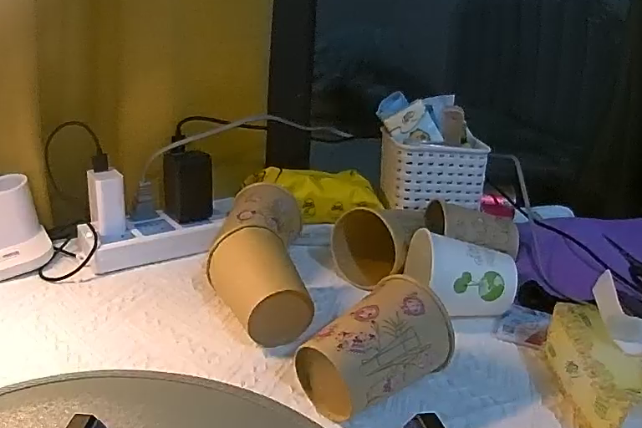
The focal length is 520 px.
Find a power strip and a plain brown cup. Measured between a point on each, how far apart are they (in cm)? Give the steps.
Power strip: pixel (160, 233), depth ≈ 49.8 cm
Plain brown cup: pixel (261, 272), depth ≈ 37.3 cm
Difference in the image plane ≈ 10.5 cm
Depth difference = 49.8 - 37.3 = 12.5 cm
Distance = sqrt(difference in the image plane^2 + depth difference^2) = sqrt(10.5^2 + 12.5^2) = 16.3 cm
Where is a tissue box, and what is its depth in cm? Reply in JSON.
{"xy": [604, 371], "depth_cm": 27.6}
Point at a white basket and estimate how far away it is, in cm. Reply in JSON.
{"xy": [432, 172], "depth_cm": 48.1}
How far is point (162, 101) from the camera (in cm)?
48.8
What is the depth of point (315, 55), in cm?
57.8
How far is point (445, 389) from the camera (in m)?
0.333
